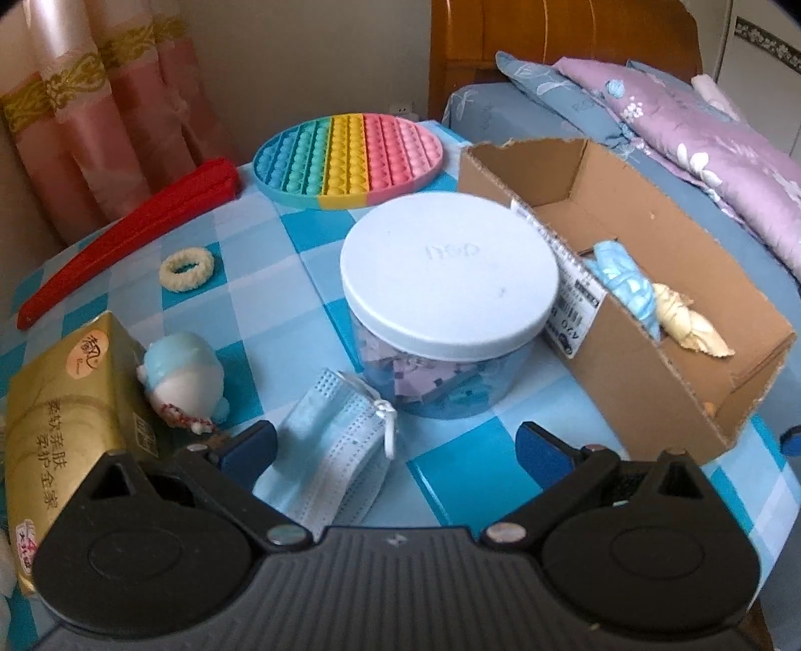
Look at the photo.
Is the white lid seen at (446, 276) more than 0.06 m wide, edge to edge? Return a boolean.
True
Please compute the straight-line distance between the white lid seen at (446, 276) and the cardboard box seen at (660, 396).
0.110 m.
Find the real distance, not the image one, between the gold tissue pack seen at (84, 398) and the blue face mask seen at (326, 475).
0.120 m.
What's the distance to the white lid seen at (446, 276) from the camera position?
0.153 m.
